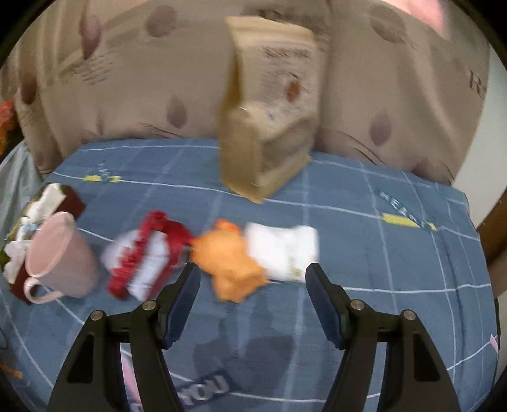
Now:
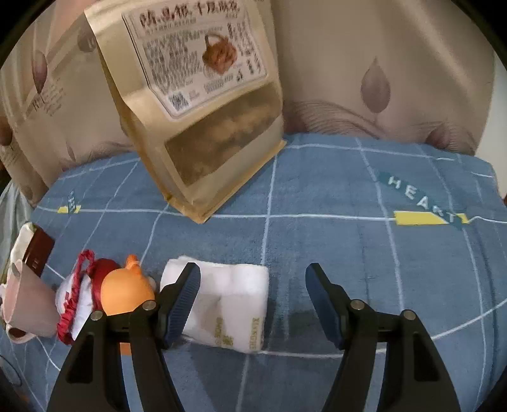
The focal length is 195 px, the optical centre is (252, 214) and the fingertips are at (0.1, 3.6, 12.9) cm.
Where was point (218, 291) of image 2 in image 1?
[288, 241]
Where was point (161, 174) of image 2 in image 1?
[235, 162]
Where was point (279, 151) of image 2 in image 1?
[307, 162]
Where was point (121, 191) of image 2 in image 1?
[170, 170]
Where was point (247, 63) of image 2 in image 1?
[306, 99]
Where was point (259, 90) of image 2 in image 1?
[307, 119]
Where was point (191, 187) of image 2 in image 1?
[263, 176]
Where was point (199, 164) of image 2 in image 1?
[268, 161]
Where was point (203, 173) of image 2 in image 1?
[270, 168]
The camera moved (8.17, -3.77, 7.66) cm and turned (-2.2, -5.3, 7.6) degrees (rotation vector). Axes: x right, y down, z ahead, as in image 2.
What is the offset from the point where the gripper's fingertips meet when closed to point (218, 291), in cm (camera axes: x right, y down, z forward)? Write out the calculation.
Same point in image 1: (288, 241)
Lens distortion: small
Corrected for the turn = (288, 241) rotated by (2.2, 5.3, -7.6) degrees = (310, 228)
Disparity in x = 310 - 218 = 92 px
Pixels from centre = 310 - 252 = 58 px
Depth = (focal length × move right - pixels from centre × move ahead) / disparity = (195 × 8.17 - 58 × 7.66) / 92 = (1593.15 - 444.28) / 92 = 1148.87 / 92 = 12.5 cm
Right of the camera ≈ -2.3 cm
Down from the camera ≈ 5.2 cm
Offset = (right, down, depth) - fingertips = (-2.3, 5.2, 12.5) - (0.1, 3.6, 12.9) = (-2.4, 1.6, -0.4) cm
Between the fingers? maybe
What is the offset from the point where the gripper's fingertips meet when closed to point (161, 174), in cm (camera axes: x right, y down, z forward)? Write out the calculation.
Same point in image 1: (235, 162)
Lens distortion: too large to triangulate
Estimated depth ≈ 16.5 cm
Right of the camera ≈ -8.5 cm
Down from the camera ≈ -3.8 cm
Offset = (right, down, depth) - fingertips = (-8.5, -3.8, 16.5) - (0.1, 3.6, 12.9) = (-8.6, -7.4, 3.6) cm
Between the fingers? no
